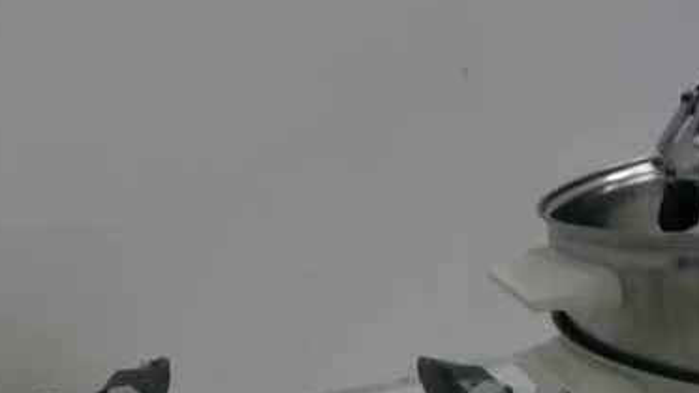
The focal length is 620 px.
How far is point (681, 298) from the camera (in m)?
0.28
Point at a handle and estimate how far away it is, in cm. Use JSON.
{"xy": [555, 284], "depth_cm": 33.1}
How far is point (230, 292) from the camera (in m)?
0.71
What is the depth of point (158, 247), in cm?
70.6
